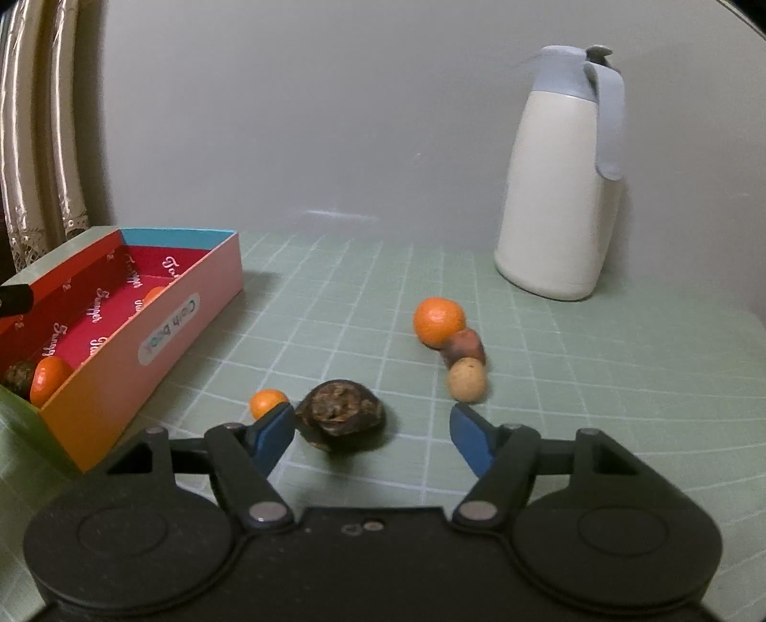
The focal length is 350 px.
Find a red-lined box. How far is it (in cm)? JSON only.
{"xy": [120, 330], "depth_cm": 16.2}
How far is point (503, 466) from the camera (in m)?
0.072
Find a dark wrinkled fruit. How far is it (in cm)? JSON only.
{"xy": [343, 414], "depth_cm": 17.2}
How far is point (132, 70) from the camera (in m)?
0.382
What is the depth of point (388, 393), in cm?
22.1
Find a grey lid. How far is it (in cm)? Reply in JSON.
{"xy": [560, 73], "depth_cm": 23.2}
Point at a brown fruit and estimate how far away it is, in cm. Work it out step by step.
Position in the image: (465, 347)
Edges: (445, 361), (481, 343)
Size in pixels = √((481 - 445)² + (361 - 343)²) = 40 px
True size ≈ 2.7 cm
Distance from the camera = focal length × true size / size in pixels = 350 × 2.7 / 40 = 23.6 cm
